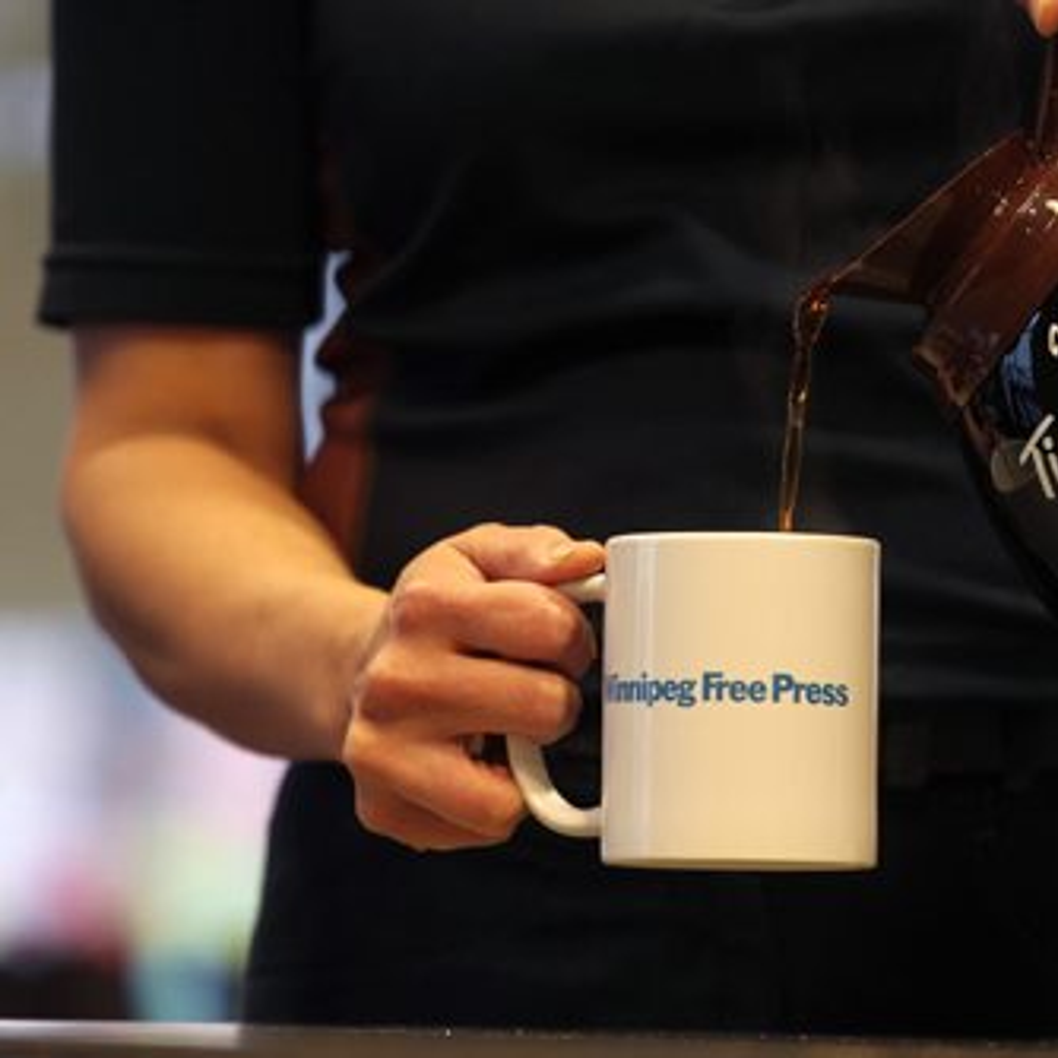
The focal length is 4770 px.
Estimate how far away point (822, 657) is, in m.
1.364
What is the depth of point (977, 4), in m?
1.566
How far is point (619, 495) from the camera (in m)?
1.577
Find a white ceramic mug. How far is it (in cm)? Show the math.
Position in the image: (730, 704)
Edge pixels: (682, 866), (783, 533)
Apparent size = sqrt((783 - 682)^2 + (866 - 533)^2) = 348 px
Actual size ≈ 9.9 cm
Depth = focal length * actual size / apparent size = 4770 * 9.9 / 348 = 135.7 cm
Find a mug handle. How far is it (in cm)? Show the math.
Position in the image: (533, 755)
Edge pixels: (549, 828), (574, 581)
Apparent size = sqrt((574 - 549)^2 + (828 - 581)^2) = 248 px
Actual size ≈ 7.4 cm
Depth = focal length * actual size / apparent size = 4770 * 7.4 / 248 = 142.3 cm
